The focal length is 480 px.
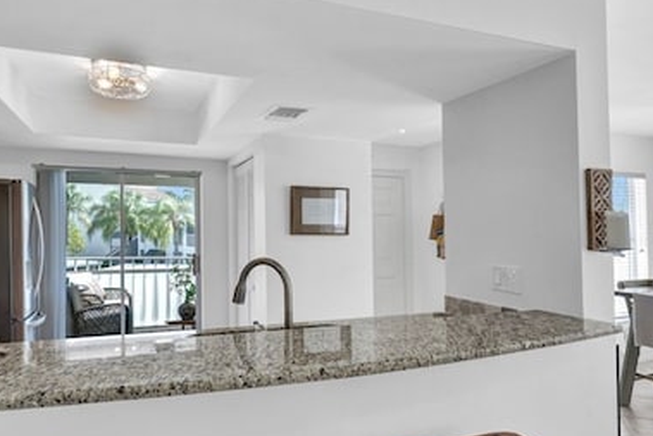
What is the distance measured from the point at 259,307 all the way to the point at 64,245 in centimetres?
185

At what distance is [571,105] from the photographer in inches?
80.4

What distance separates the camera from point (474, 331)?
1595 millimetres

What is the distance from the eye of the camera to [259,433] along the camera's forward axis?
134 centimetres

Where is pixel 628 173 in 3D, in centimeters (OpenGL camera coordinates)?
(323, 46, -552)

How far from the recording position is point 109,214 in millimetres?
4324

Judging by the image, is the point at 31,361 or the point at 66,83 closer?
the point at 31,361

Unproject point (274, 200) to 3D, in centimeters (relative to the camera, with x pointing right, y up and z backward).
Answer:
(-41, 12, -371)

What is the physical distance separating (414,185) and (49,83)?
11.5ft

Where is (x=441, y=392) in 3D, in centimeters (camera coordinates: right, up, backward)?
(38, -58, -161)

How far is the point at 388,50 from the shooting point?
79.0 inches

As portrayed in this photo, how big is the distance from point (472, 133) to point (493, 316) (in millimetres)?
1047

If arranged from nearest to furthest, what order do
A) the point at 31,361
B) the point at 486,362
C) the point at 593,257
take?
1. the point at 31,361
2. the point at 486,362
3. the point at 593,257

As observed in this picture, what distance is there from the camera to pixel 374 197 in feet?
17.0

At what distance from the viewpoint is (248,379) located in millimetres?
1081

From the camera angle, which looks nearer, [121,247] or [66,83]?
[66,83]

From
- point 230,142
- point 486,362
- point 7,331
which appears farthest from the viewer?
point 230,142

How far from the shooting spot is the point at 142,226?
4440 mm

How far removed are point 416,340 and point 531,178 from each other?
3.67 ft

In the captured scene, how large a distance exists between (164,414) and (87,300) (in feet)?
11.2

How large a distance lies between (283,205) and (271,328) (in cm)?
203

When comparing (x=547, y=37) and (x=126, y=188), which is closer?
(x=547, y=37)

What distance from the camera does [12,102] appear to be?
295cm
